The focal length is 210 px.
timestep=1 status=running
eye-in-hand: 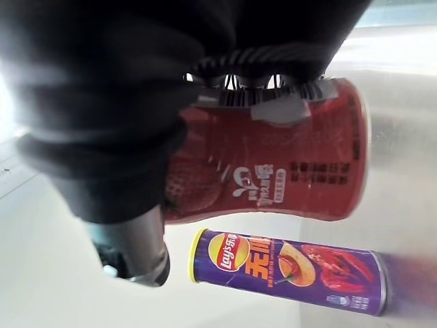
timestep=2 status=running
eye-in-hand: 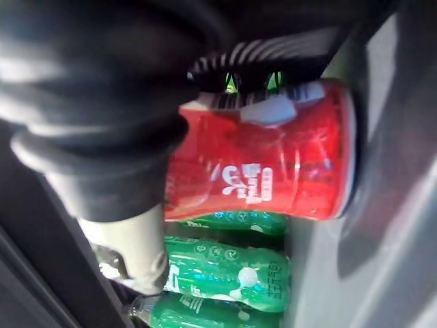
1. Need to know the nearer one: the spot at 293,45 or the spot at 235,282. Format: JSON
{"answer": "spot at 293,45"}
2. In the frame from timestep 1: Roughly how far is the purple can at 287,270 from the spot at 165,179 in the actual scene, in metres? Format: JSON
{"answer_m": 0.212}
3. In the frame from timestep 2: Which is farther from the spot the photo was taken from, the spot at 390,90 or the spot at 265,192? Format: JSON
{"answer": "spot at 265,192"}
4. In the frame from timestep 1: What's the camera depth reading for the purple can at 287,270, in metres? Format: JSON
{"answer_m": 0.225}
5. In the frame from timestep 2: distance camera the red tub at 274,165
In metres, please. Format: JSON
{"answer_m": 0.077}
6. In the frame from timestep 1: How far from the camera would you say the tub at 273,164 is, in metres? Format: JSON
{"answer_m": 0.082}
